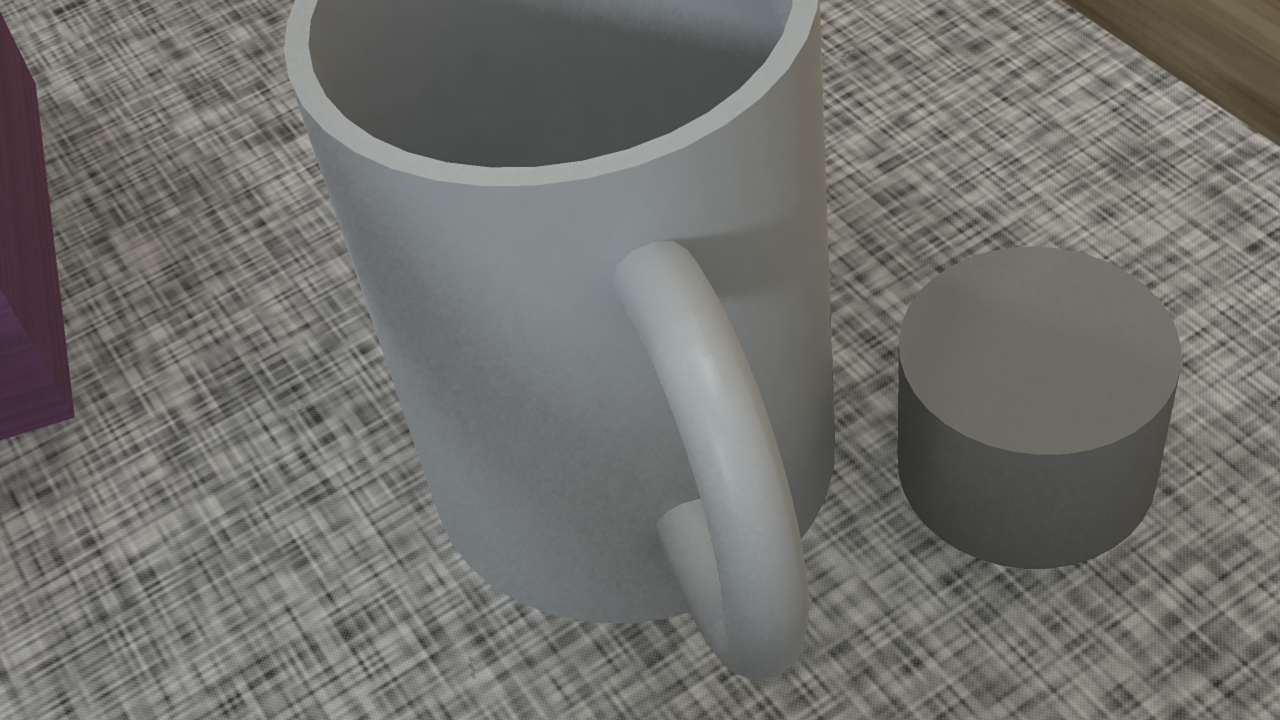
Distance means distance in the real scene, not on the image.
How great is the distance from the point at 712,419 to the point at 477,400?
4.7 centimetres

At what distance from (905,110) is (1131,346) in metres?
0.09

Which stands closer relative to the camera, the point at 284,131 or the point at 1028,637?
the point at 1028,637

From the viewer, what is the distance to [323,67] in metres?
0.21

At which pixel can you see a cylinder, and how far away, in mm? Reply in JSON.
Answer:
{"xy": [1034, 405], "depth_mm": 235}

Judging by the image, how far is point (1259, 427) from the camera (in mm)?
262

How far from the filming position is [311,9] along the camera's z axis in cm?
20.9

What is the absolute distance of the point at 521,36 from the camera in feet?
0.80

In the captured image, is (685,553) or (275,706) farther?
(275,706)

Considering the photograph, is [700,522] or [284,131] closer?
[700,522]

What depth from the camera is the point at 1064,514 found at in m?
0.24

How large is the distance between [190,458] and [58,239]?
0.07 metres

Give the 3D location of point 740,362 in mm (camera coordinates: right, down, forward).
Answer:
(11, 0, 182)

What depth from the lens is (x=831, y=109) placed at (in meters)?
0.32

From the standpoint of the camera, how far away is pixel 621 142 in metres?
0.26

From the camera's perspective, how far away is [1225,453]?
0.26 metres

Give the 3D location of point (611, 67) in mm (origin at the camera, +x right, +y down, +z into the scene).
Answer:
(-4, -44, 251)
